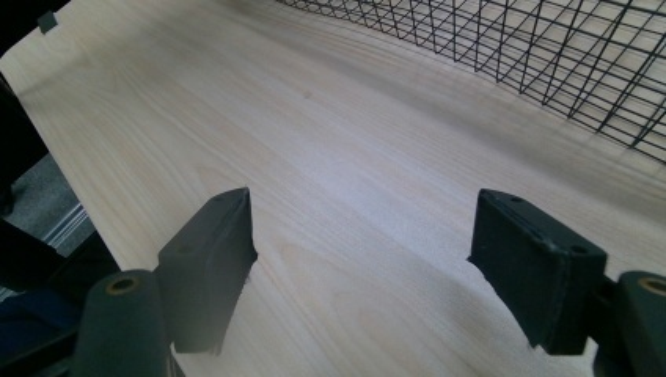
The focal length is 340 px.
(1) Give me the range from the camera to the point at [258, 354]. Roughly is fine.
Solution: roughly 0.15 meters
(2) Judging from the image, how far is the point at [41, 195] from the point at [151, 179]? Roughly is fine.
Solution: roughly 1.20 meters
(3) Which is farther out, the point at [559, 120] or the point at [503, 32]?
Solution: the point at [503, 32]
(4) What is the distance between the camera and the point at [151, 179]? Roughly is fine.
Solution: roughly 0.22 meters
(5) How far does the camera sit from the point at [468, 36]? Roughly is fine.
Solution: roughly 0.20 meters
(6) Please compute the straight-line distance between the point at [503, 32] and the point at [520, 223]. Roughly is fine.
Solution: roughly 0.16 meters
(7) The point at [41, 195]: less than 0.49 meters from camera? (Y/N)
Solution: N
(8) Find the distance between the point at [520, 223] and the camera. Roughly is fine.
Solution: roughly 0.08 meters
